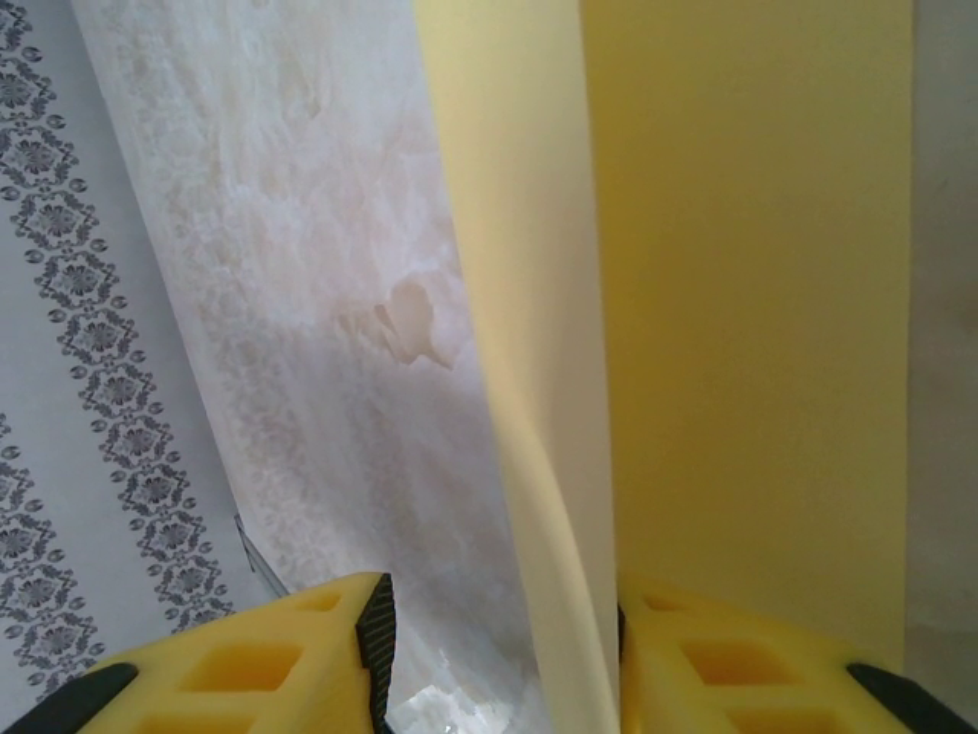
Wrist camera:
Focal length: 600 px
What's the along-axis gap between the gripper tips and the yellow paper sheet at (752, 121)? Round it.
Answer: about 2 cm
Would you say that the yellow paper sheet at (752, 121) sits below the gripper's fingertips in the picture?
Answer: no
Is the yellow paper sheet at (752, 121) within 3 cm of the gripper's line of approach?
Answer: no
